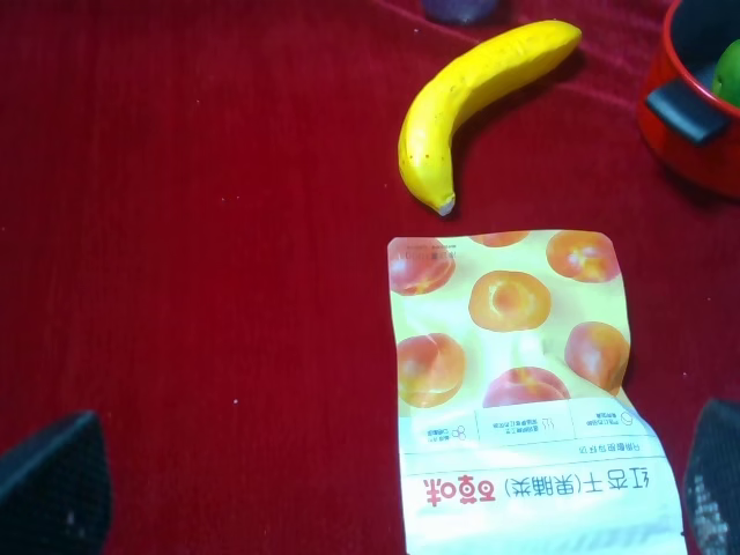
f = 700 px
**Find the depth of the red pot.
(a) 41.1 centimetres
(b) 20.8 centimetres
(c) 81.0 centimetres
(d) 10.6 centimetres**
a

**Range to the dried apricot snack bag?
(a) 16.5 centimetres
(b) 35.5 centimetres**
b

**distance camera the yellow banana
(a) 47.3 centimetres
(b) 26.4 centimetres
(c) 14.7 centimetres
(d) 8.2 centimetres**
a

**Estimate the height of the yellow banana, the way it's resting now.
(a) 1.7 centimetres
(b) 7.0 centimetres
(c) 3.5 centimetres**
c

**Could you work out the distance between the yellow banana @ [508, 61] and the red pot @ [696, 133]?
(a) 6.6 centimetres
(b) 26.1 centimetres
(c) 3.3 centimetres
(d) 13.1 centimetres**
d

